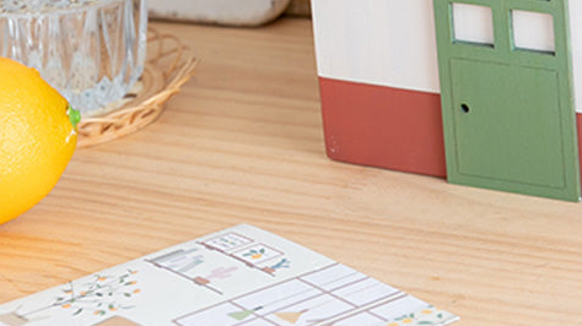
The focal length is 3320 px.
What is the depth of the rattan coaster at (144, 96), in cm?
119.3
